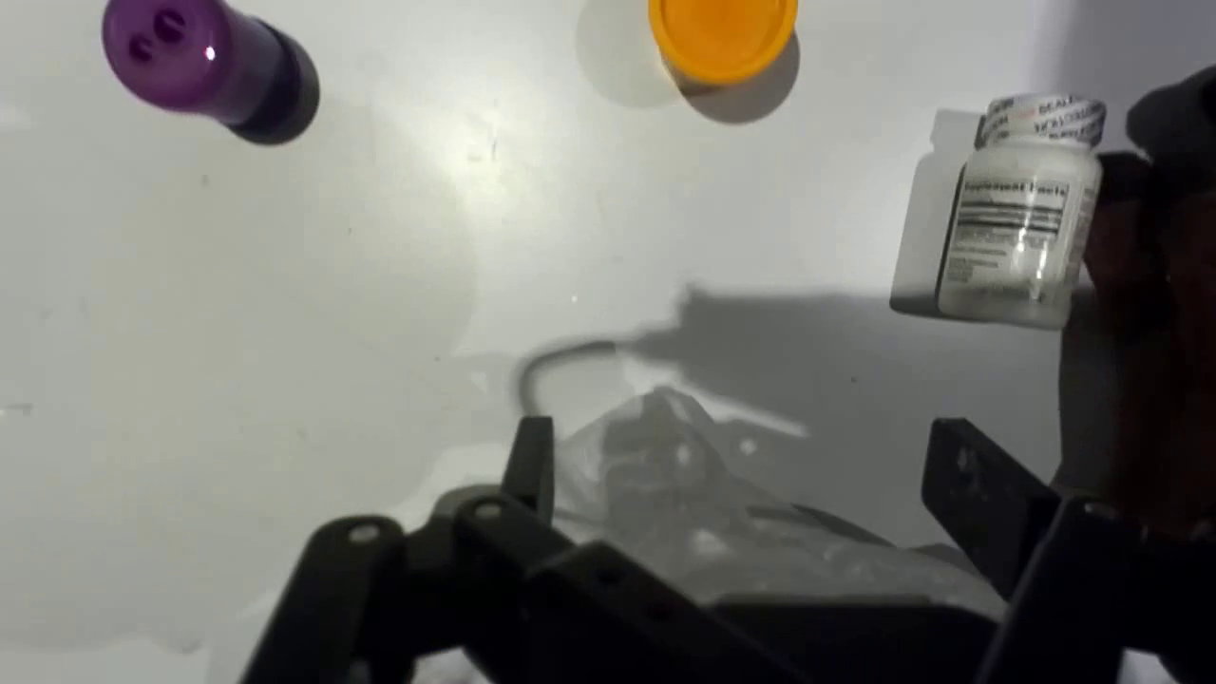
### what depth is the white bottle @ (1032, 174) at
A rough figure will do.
Its depth is about 10 inches.

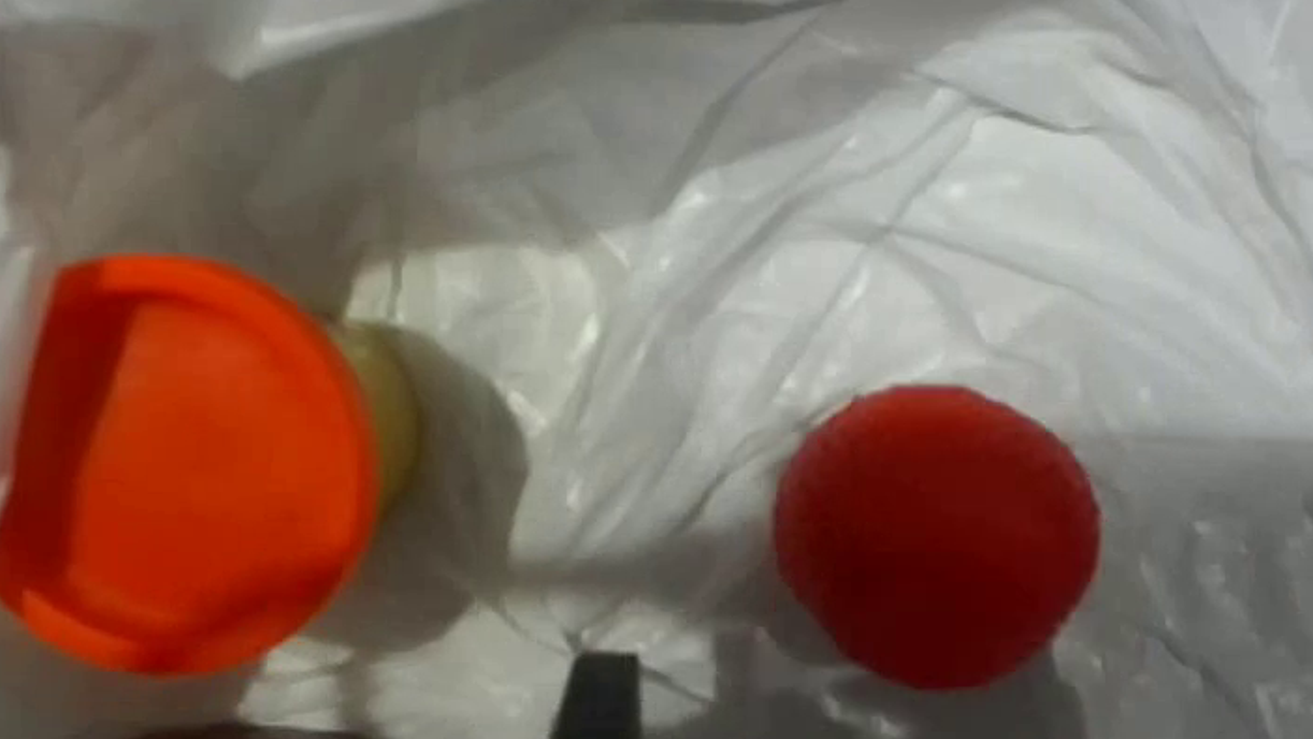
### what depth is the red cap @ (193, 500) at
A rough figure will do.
Its depth is about 6 inches.

